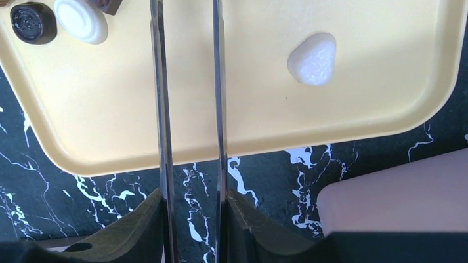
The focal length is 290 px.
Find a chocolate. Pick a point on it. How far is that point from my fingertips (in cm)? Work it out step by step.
Where the fingertips would meet: at (195, 192), depth ≈ 14.9 cm
Chocolate: at (33, 18), depth ≈ 19.4 cm
Forward = object depth - fingertip depth = 19.4 - 14.9 = 4.5 cm
Right of the fingertips ≈ -11.2 cm
Down from the fingertips ≈ -11.4 cm
Distance = √(forward² + right² + down²) = √(4.5² + (-11.2)² + (-11.4)²) = 16.6 cm
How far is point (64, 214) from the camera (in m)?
0.295
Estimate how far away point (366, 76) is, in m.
0.194
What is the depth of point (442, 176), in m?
0.184
